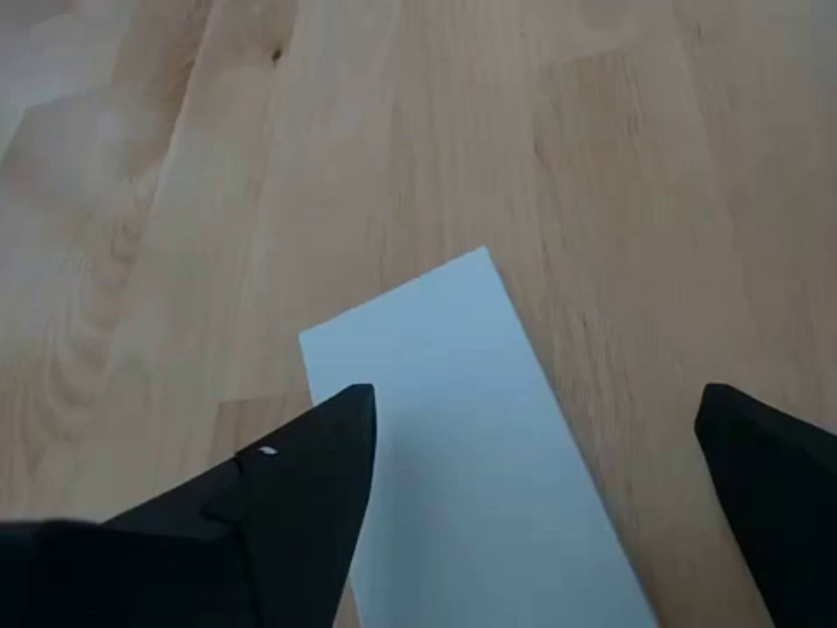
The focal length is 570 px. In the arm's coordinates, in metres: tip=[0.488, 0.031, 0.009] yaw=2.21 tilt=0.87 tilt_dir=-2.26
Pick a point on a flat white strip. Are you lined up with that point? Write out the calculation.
Flat white strip: at (476, 456)
Spot straight below the gripper: (544, 424)
Offset right in the image ≈ -0.014 m
Offset up in the image ≈ -0.006 m
Image right, in the arm's axes = (cos(yaw), sin(yaw)) = (cos(2.21), sin(2.21)) = (-0.597, 0.803)
Image up, in the arm's axes = (-sin(yaw), cos(yaw)) = (-0.803, -0.597)
Move = offset right × image right + offset up × image up = -0.014 × (-0.597, 0.803) + (-0.006) × (-0.803, -0.597) = (0.013, -0.008) m
Goal = tip + move = (0.488, 0.031) + (0.013, -0.008) = (0.501, 0.023) m
Length of the move = √(0.013² + (-0.008)²) = 0.015 m
Lined up (within 0.02 m)? 0.015 < 0.02, so yes
